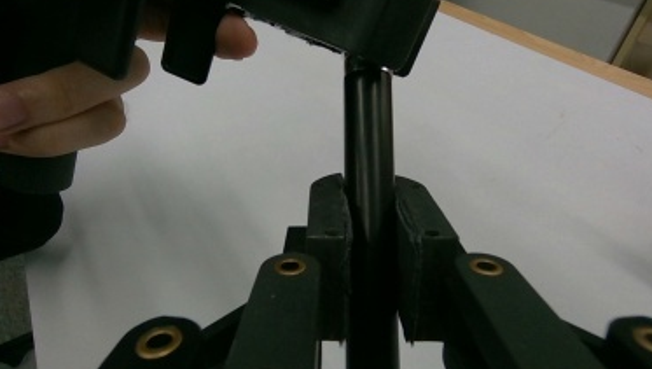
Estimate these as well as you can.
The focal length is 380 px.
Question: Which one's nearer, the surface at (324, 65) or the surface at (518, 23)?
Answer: Comparing the surface at (324, 65) and the surface at (518, 23), the smaller distance from the camera belongs to the surface at (324, 65).

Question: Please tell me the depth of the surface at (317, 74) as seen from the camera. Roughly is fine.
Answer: The distance between the lens and the surface at (317, 74) is 38 cm.

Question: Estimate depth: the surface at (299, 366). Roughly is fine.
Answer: The scene depth at the surface at (299, 366) is 5 cm.

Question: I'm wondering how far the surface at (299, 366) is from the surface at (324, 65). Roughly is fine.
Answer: The direct distance between the surface at (324, 65) and the surface at (299, 366) works out to 37 cm.

